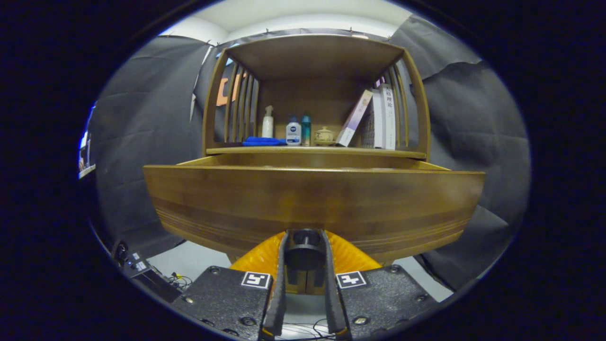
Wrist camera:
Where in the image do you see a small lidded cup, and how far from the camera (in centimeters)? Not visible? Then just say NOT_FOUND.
(325, 136), 56.4 centimeters
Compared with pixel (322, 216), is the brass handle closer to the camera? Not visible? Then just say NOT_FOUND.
NOT_FOUND
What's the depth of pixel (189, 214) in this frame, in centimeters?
around 15.6 centimeters
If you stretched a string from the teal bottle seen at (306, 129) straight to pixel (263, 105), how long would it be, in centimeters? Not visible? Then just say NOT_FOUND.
around 25.8 centimeters
